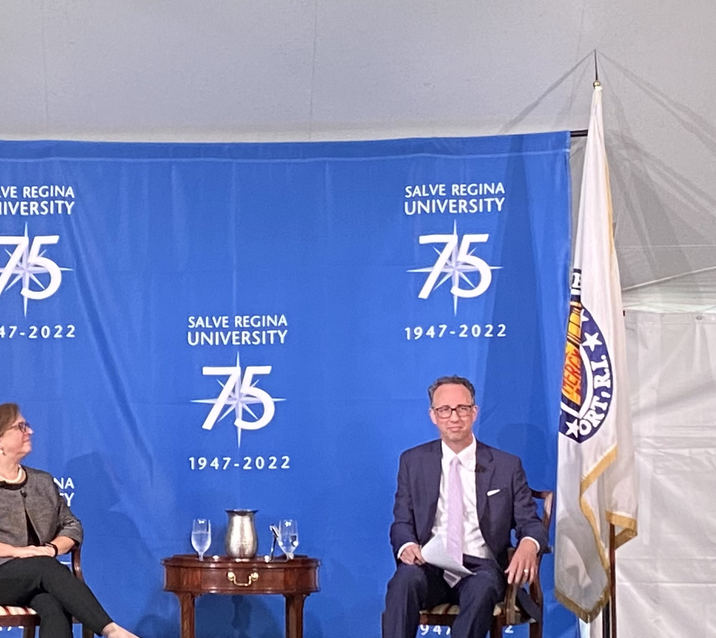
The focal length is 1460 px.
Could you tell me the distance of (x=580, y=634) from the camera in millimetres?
5373

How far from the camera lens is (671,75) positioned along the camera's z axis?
207 inches

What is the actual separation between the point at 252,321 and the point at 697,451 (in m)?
1.85

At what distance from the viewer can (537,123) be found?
550 centimetres

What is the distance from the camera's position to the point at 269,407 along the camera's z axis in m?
5.44

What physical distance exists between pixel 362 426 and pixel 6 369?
1.35 m

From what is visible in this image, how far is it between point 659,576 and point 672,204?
1.46m

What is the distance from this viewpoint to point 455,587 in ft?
15.2

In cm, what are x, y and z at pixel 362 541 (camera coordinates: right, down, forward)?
(2, 82, 537)

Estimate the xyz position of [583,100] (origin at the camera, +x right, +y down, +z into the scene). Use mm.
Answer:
(833, -805, 5399)

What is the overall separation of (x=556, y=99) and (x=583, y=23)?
1.13 feet

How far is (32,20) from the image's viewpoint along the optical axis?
5.21 metres

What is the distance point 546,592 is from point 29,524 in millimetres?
1876

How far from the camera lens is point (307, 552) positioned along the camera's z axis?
211 inches

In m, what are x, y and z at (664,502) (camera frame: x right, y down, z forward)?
(1.21, 0.73, 5.76)

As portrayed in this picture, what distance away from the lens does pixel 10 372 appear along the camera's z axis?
550 cm

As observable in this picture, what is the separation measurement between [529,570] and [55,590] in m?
1.46

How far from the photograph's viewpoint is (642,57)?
522cm

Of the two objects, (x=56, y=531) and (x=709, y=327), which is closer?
(x=56, y=531)
